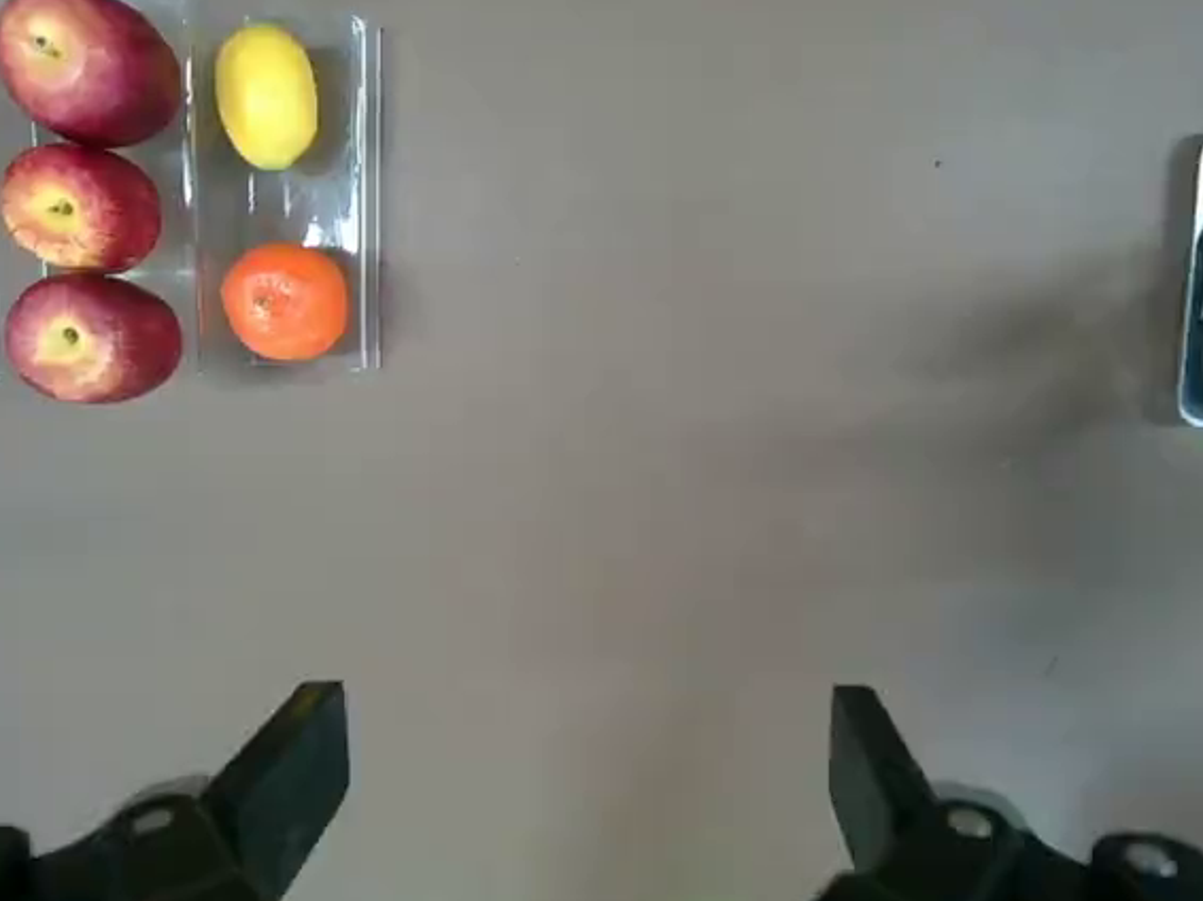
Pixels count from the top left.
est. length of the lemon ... 0.083m.
